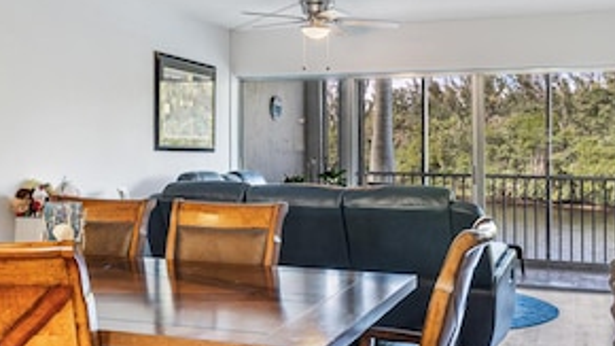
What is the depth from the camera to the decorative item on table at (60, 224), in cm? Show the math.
Opposite edges: (63, 199), (64, 242)
Actual span across the view ~ 14.0 cm
Apparent span = sqrt((64 - 63)**2 + (242 - 199)**2) = 43 px
Focal length ~ 740 px
Depth = focal length * actual span / apparent span = 740 * 14.0 / 43 = 240.9 cm
